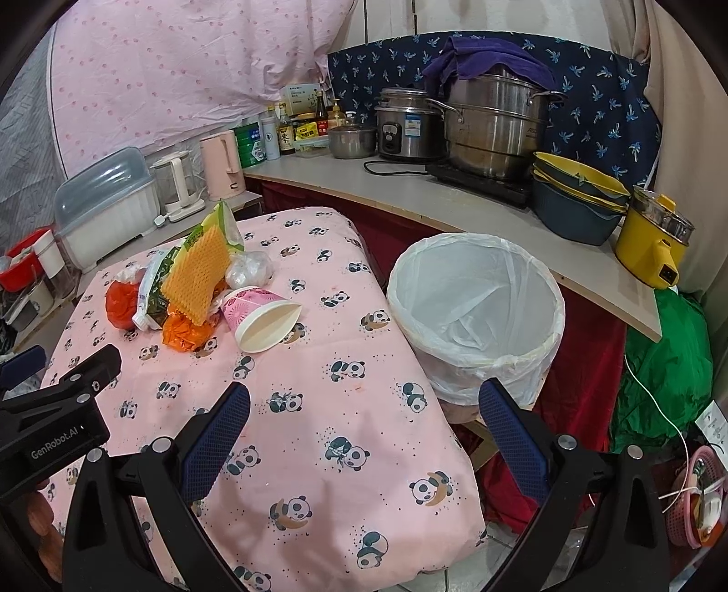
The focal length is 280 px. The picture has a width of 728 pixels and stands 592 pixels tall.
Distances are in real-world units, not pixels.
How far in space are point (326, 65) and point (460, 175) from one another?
107.6cm

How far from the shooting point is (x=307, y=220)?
0.567m

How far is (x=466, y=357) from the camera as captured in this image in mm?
283

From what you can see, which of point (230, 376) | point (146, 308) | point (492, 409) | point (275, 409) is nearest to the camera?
point (492, 409)

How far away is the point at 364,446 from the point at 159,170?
1008 millimetres

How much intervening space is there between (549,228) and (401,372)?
0.466 metres

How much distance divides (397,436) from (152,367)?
318 mm

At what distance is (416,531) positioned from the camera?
166mm

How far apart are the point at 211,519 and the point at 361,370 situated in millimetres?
214

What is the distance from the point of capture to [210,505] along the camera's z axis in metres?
0.174

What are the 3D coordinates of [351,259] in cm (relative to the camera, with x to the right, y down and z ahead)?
(-2.3, -7.2, 43.7)

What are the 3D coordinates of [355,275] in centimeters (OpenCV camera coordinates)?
(-1.5, -4.5, 40.7)

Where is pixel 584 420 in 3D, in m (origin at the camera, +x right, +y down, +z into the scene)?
(0.507, 0.265, 0.466)

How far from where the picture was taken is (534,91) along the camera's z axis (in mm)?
392

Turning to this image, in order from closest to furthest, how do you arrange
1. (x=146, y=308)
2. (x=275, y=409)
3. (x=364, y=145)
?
(x=275, y=409), (x=146, y=308), (x=364, y=145)

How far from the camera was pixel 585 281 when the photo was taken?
354 mm

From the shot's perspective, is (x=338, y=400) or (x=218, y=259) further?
(x=218, y=259)

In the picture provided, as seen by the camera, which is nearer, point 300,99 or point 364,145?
point 364,145

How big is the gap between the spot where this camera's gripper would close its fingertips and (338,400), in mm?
144

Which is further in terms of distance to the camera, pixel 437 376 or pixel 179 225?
pixel 179 225

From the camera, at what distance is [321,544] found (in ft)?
0.518

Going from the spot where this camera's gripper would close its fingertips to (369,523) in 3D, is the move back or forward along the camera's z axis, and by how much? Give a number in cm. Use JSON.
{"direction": "forward", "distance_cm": 4.3}

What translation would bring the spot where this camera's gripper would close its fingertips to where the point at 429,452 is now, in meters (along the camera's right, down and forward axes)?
(0.054, 0.091, 0.089)

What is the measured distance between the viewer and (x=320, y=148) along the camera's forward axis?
1.008 metres

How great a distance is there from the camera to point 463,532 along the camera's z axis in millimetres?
164

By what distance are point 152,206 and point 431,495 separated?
102.0 centimetres

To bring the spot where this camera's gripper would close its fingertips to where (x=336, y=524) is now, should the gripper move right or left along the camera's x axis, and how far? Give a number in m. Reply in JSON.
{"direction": "left", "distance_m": 0.024}
